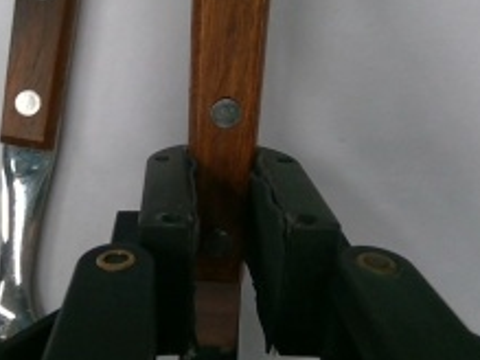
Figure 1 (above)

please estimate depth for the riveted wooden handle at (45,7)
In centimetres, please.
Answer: ~10 cm
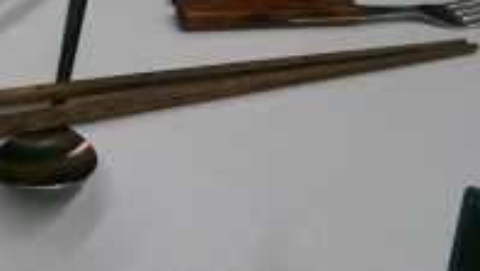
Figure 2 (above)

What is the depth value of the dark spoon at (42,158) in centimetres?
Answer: ~16 cm
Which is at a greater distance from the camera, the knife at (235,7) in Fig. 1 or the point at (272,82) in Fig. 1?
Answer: the point at (272,82) in Fig. 1
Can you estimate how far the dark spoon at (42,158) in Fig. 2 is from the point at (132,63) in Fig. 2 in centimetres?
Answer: ~8 cm
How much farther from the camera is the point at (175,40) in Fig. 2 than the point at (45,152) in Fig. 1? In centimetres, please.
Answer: 14 cm
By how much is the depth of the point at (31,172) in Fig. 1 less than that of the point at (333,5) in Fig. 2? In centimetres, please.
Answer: 18 cm
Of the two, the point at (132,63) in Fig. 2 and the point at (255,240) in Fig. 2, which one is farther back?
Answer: the point at (132,63) in Fig. 2
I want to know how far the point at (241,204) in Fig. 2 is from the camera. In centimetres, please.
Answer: ~19 cm
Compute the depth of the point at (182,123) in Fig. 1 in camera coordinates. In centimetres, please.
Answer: ~12 cm
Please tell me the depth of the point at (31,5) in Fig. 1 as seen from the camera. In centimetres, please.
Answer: ~10 cm
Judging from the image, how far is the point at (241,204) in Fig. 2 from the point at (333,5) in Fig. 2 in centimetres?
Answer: ~14 cm
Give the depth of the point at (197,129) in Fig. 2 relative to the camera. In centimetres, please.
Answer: ~21 cm
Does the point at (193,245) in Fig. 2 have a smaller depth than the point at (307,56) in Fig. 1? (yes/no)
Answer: no
